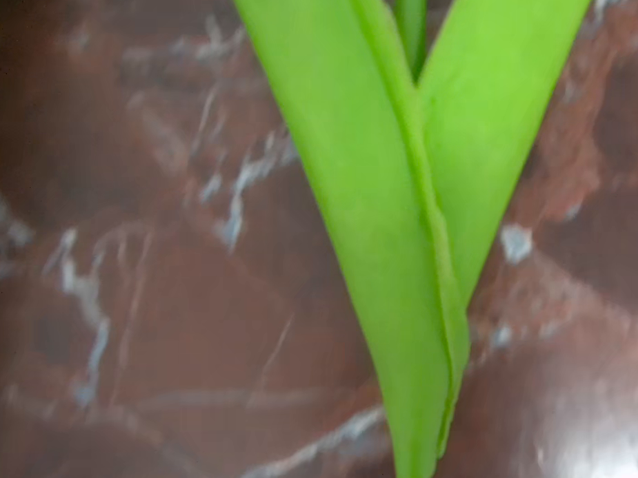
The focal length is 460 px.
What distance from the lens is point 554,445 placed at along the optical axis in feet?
0.272

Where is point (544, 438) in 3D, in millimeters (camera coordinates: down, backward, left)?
(38, -83, -45)

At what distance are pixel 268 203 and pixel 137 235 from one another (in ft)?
0.090

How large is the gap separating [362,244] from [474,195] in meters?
0.022

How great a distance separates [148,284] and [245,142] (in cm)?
3.4

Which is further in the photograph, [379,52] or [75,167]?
[75,167]

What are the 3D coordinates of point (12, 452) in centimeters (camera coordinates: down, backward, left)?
(4.5, -11.4, 6.5)

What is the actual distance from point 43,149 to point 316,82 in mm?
57

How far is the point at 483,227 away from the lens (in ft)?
0.263

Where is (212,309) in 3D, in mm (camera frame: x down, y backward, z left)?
(14, -99, 20)

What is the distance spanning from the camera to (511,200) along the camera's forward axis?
82mm

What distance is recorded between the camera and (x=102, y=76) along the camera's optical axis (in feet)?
0.332

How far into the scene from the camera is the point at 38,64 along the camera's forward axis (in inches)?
4.10

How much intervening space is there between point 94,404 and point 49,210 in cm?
3.8

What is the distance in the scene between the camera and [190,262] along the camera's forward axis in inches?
3.93

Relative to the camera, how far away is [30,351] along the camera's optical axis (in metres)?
0.111

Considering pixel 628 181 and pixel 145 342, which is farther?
pixel 145 342

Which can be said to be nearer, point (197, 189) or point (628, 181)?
point (628, 181)

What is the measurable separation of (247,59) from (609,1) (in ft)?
0.213

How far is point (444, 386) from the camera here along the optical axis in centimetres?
8.2

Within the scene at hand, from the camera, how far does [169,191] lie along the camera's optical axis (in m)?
0.100
